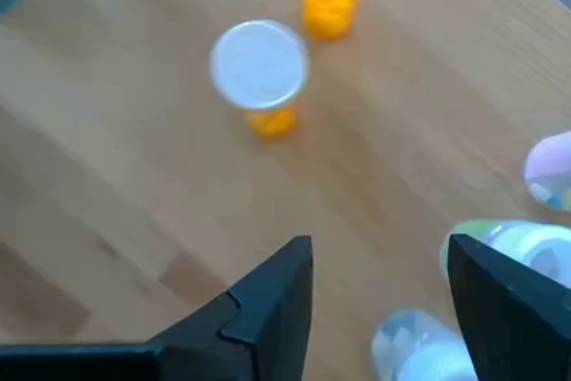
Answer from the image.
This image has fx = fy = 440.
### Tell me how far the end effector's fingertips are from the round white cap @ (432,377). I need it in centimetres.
roughly 4.8 cm

